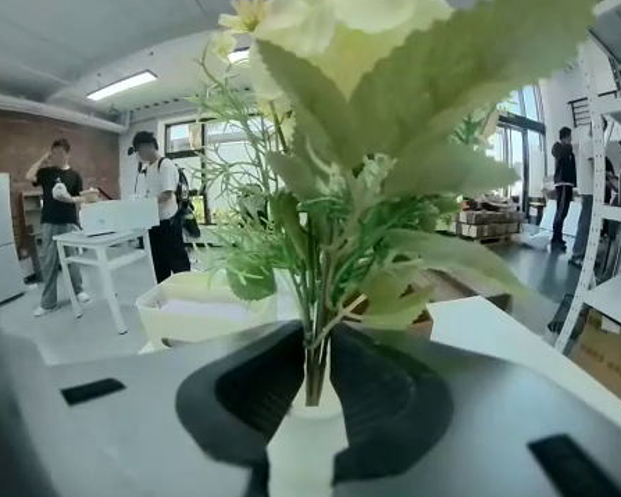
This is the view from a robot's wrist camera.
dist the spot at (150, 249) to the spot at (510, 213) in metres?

Around 4.34 meters.

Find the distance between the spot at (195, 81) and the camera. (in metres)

Around 2.42 meters.

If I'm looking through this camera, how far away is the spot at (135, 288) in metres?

Around 2.08 meters.

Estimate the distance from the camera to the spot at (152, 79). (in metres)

Around 1.71 meters.

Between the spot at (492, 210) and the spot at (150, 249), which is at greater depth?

The spot at (492, 210).

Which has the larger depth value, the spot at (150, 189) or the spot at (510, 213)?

The spot at (510, 213).

